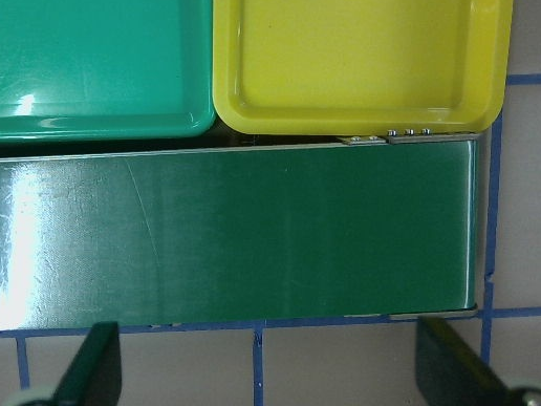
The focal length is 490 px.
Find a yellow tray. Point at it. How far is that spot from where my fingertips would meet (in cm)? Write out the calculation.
Where the fingertips would meet: pixel (264, 329), depth ~ 16.0 cm
Yellow tray: pixel (363, 15), depth ~ 45.5 cm
Ahead = object depth - fingertip depth = 45.5 - 16.0 = 29.5 cm
Right of the fingertips ~ 11.4 cm
Down from the fingertips ~ -18.7 cm
Straight-line distance = sqrt(ahead**2 + right**2 + down**2) = sqrt(29.5**2 + 11.4**2 + (-18.7)**2) = 36.7 cm
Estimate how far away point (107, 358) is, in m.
0.131
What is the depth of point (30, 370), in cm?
50.6
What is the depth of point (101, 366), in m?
0.125
